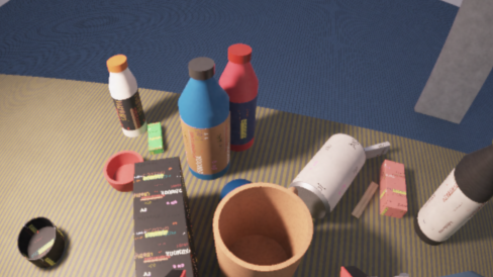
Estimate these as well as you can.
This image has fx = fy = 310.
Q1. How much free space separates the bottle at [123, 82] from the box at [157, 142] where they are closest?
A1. 0.5 centimeters.

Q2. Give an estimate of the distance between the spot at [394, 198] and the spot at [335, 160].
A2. 11.3 centimeters.

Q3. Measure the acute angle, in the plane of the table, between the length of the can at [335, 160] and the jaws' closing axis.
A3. 51°.

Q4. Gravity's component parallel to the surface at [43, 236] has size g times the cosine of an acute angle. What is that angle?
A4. 90°.

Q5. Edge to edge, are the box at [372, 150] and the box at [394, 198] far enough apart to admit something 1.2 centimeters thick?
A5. Yes.

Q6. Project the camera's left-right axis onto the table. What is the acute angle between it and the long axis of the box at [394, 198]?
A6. 76°.

